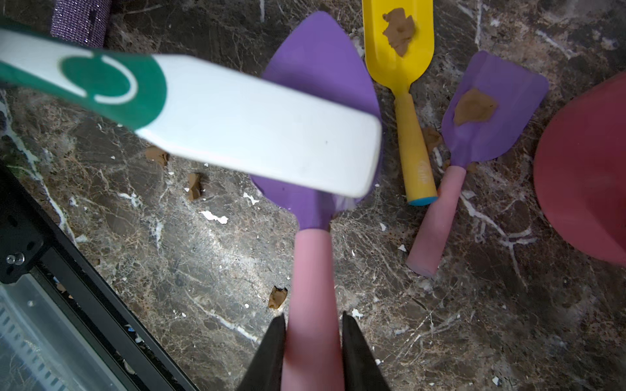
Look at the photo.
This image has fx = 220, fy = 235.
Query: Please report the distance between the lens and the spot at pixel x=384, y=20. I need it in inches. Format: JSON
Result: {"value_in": 8.7}
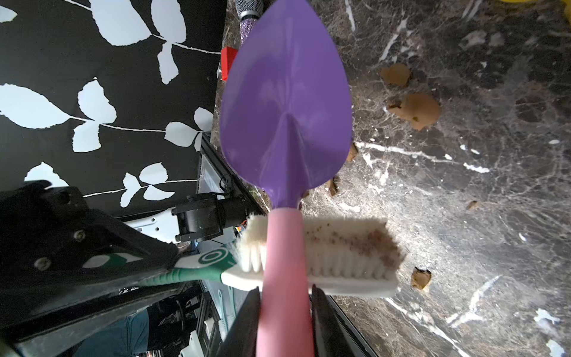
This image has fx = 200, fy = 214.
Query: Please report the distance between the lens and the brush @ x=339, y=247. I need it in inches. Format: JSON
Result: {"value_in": 3.9}
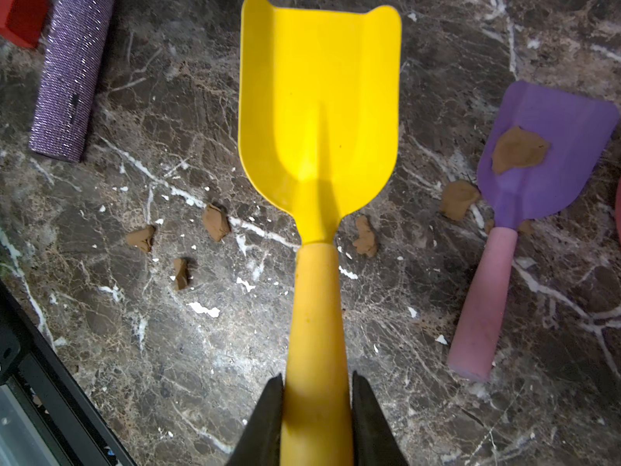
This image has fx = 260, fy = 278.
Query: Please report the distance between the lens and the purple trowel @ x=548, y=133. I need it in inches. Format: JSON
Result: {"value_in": 7.4}
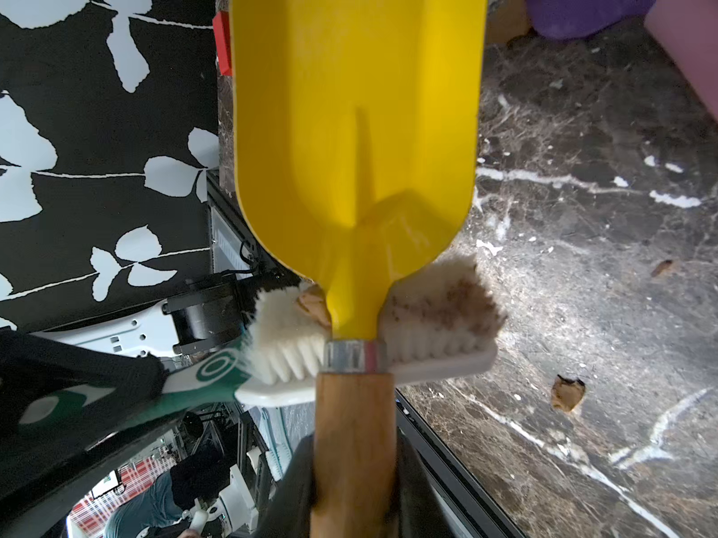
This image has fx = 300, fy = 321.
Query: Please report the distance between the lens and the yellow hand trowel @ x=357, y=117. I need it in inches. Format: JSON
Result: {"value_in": 3.7}
